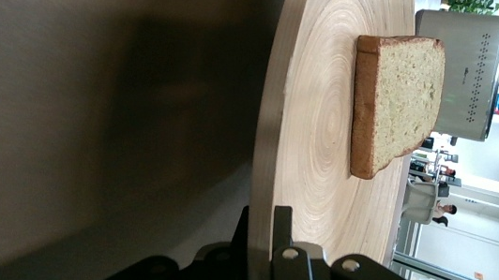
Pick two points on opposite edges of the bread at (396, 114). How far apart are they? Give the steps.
Real span ≈ 10.1 cm
Endpoints: (394, 157), (401, 37)
Span in the image = sqrt((401 - 394)^2 + (157 - 37)^2) = 120 px
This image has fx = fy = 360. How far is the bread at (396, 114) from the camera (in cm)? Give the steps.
Distance from the camera = focal length * real span / span in the image = 360 * 10.1 / 120 = 30.3 cm
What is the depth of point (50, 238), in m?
0.12
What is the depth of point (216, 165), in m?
0.19
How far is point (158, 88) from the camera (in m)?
0.14
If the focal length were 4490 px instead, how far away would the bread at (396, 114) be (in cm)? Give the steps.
Distance from the camera = focal length * real span / span in the image = 4490 * 10.1 / 120 = 377.9 cm
